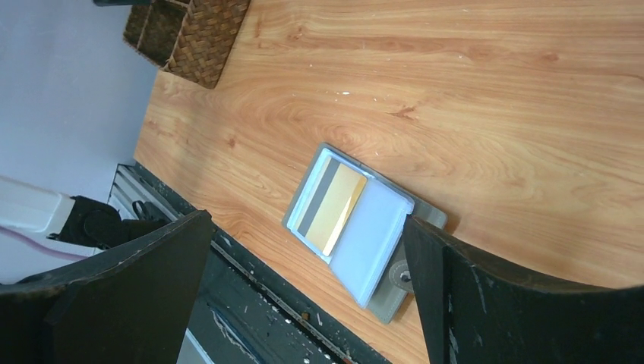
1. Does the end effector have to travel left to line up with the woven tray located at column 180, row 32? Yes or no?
yes
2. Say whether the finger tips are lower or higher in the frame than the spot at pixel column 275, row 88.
lower
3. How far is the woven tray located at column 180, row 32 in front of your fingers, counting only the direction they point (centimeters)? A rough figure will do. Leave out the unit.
36
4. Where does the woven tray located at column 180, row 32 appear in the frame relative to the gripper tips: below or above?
above
